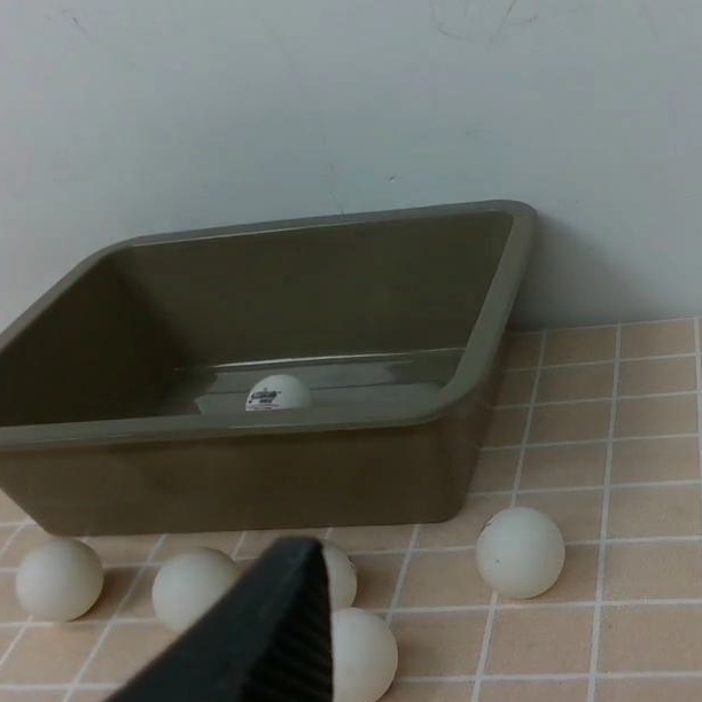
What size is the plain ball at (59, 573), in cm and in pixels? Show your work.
Real size ≈ 4.0 cm
Opposite edges: (59, 538), (59, 622)
Size in pixels = 622 − 538 = 84 px
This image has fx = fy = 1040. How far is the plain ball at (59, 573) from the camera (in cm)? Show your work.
Depth = focal length × real size ÷ size in pixels = 1040 × 4.0 ÷ 84 = 49.5 cm
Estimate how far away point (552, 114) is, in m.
0.604
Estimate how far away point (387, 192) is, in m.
0.653
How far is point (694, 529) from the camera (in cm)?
48.7
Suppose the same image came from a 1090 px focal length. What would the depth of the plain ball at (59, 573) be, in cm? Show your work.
Depth = focal length × real size ÷ size in pixels = 1090 × 4.0 ÷ 84 = 51.9 cm
